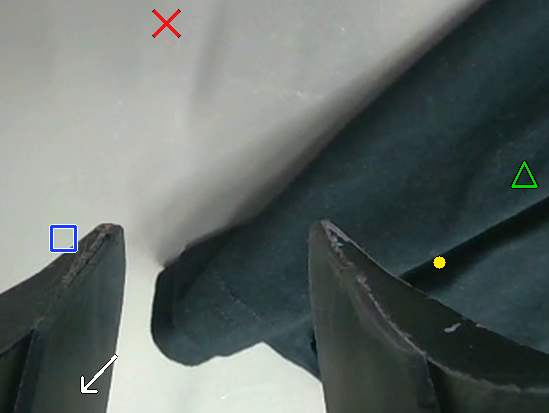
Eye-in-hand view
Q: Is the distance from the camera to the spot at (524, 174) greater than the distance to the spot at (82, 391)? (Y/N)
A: Y.
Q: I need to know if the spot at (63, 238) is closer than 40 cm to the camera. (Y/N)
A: Y.
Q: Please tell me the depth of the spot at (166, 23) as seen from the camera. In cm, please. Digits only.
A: 16.5
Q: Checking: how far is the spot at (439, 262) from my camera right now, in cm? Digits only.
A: 22.8
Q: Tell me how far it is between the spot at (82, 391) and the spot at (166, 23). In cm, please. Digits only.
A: 10.0
